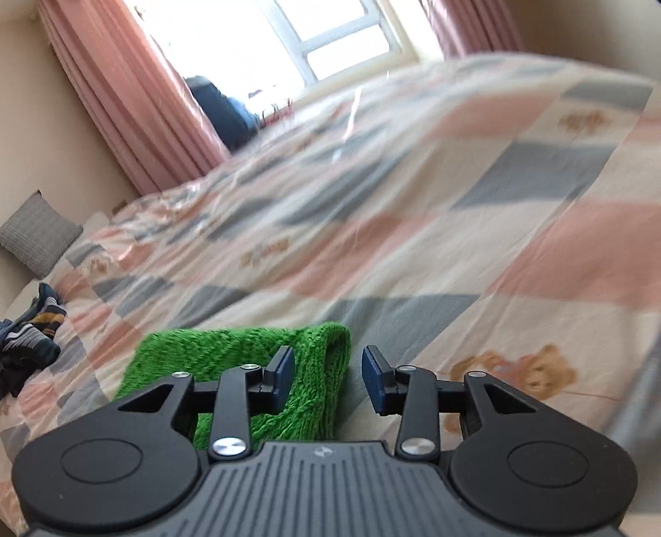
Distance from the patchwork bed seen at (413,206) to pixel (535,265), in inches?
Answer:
Roughly 7.0 inches.
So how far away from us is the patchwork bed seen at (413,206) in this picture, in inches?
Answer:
Roughly 13.6 inches.
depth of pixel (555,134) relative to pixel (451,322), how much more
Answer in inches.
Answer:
Roughly 3.7 inches.
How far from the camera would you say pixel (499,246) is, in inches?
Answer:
Roughly 8.8 inches.
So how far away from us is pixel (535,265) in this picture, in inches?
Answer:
Roughly 7.5 inches.
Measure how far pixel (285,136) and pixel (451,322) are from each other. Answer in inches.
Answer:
Roughly 41.3 inches.
